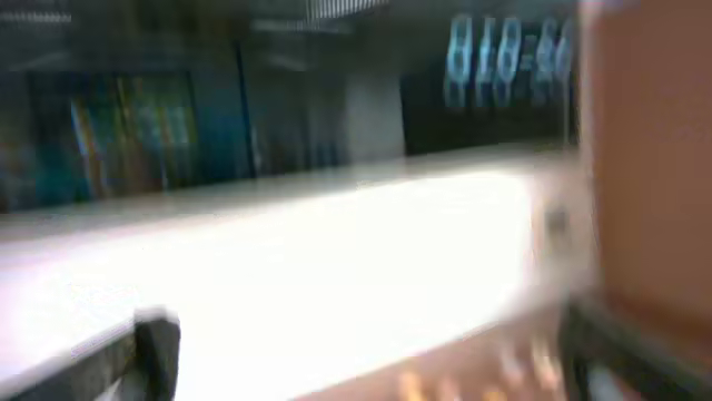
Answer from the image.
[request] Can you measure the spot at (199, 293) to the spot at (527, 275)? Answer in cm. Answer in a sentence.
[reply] They're about 103.5 centimeters apart.
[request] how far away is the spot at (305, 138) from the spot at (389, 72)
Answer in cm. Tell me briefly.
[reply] ~32.2 centimeters
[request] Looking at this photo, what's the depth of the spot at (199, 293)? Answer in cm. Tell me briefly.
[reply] About 82.6 centimeters.
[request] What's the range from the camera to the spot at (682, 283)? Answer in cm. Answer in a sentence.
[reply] It's roughly 114.4 centimeters from the lens.
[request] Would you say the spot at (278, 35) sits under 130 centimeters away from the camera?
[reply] yes
